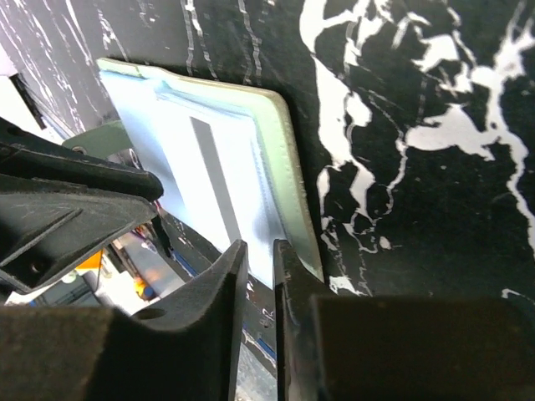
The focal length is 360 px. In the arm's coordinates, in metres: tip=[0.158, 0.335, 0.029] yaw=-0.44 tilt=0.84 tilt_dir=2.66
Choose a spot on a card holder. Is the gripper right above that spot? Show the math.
Card holder: pixel (290, 167)
Where the gripper would land: (285, 226)
Gap right in the image ≈ 0.006 m
Gap up in the image ≈ 0.043 m
Image right, in the arm's axes = (cos(yaw), sin(yaw)) = (cos(-0.44), sin(-0.44)) = (0.905, -0.426)
Image up, in the arm's axes = (-sin(yaw), cos(yaw)) = (0.426, 0.905)
Move = gap right × image right + gap up × image up = 0.006 × (0.905, -0.426) + 0.043 × (0.426, 0.905) = (0.024, 0.036) m
Target = tip + move = (0.158, 0.335) + (0.024, 0.036) = (0.182, 0.371) m
Length of the move = √(0.024² + 0.036²) = 0.043 m
Lined up (within 0.02 m)? 0.043 ≥ 0.02, so no
